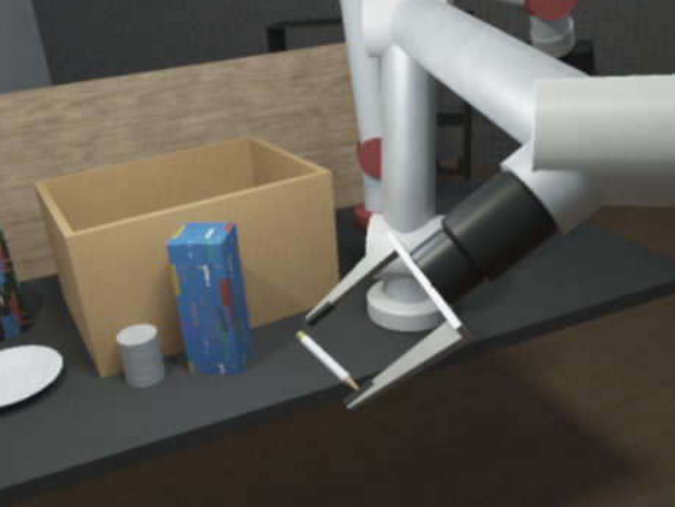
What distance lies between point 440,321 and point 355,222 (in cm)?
44.1

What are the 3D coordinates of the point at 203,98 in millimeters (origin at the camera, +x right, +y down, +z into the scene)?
(-330, -380, 1666)

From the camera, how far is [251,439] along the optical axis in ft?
5.803

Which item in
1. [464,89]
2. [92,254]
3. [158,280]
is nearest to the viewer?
[464,89]

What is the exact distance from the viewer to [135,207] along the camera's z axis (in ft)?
3.933

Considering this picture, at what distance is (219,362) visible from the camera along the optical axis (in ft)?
3.096

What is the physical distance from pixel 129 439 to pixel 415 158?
1.746 ft

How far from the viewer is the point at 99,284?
35.94 inches

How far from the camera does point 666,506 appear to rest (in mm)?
1502

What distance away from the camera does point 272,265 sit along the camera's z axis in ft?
3.428

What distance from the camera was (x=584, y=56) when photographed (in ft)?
3.946

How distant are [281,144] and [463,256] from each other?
1.306 m

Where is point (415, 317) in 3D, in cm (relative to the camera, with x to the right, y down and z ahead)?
(11.5, 9.4, 101.1)

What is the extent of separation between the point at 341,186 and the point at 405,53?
3.291 feet

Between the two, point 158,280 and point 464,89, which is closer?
point 464,89

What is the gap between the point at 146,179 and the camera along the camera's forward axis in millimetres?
1193

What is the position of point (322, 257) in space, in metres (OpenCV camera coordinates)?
(-0.024, 0.007, 1.088)

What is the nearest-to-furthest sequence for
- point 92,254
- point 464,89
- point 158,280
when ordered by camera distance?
point 464,89 → point 92,254 → point 158,280

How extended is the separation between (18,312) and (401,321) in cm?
61.6

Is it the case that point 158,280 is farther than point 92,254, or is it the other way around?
point 158,280

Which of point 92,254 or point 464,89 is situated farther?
point 92,254

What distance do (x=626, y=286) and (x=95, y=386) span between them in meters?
0.831

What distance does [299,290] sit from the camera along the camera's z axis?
1.086 metres
